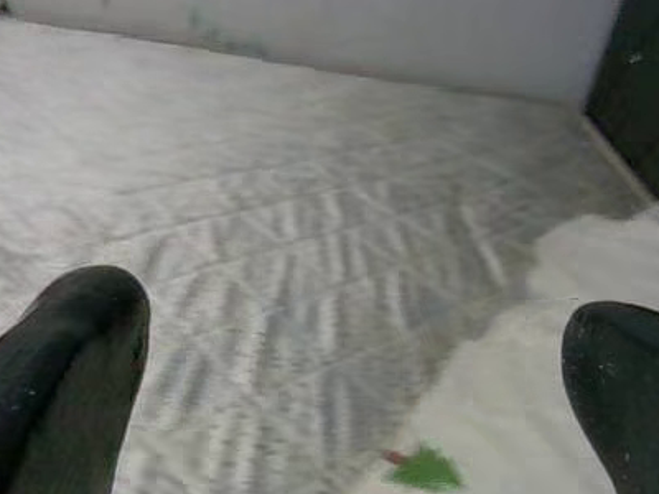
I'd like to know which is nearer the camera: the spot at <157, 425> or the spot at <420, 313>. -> The spot at <157, 425>.
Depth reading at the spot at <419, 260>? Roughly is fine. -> 82 cm.
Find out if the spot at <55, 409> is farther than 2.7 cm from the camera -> Yes.
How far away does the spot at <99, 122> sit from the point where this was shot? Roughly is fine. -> 102 cm.
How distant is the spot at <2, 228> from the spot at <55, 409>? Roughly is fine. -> 76 cm.
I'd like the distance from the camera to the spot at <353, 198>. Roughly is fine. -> 93 cm.
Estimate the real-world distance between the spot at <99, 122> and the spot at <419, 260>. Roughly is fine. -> 54 cm.
